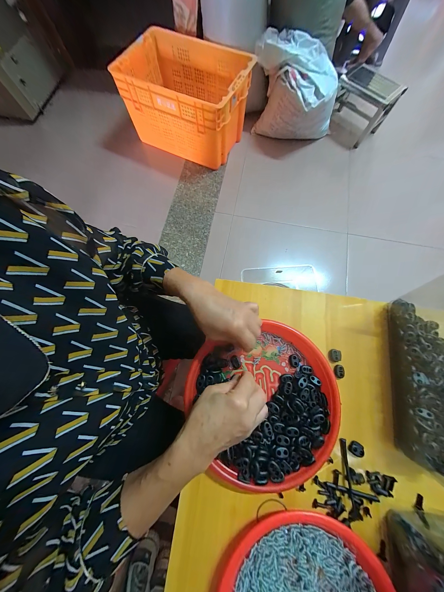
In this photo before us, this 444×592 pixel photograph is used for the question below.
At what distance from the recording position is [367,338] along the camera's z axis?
0.342 m

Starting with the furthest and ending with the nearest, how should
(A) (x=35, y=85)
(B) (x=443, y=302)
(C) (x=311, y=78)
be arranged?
(A) (x=35, y=85), (C) (x=311, y=78), (B) (x=443, y=302)

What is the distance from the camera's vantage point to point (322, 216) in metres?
1.953

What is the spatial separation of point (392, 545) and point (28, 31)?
94.28 inches

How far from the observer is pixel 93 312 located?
217 mm

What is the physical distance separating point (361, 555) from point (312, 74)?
168.2 centimetres

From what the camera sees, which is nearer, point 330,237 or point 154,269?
point 154,269

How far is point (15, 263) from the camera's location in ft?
0.546

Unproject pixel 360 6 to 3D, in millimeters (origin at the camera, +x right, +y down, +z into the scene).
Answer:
(1009, -2104, 1356)

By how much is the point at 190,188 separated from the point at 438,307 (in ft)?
3.681

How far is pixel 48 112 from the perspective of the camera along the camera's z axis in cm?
122.3

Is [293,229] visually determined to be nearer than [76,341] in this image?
No

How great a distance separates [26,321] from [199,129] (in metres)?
1.116

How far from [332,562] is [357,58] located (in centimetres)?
283.2

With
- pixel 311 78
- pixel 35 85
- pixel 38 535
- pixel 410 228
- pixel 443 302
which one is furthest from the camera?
pixel 410 228

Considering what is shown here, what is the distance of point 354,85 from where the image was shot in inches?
41.75

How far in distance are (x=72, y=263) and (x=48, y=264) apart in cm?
2.0

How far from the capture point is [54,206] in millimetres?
202

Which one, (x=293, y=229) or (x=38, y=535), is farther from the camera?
(x=293, y=229)

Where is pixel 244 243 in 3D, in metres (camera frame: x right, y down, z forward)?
(0.152, -0.351, 1.243)

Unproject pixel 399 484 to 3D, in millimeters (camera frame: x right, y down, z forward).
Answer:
(267, 283, 279)

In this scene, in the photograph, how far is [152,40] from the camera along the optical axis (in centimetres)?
93.1

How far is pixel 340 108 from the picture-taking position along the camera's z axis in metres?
1.283
